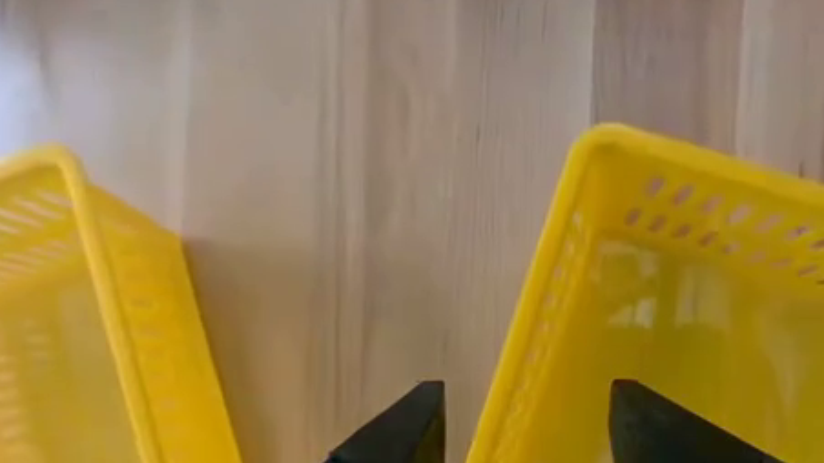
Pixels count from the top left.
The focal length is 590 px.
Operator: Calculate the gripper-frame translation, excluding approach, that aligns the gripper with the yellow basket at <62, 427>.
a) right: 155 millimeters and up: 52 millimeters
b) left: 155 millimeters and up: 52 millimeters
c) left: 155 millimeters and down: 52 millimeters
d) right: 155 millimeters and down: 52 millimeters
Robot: c) left: 155 millimeters and down: 52 millimeters
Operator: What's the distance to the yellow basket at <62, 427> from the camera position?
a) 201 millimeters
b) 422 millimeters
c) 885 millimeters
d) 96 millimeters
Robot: a) 201 millimeters
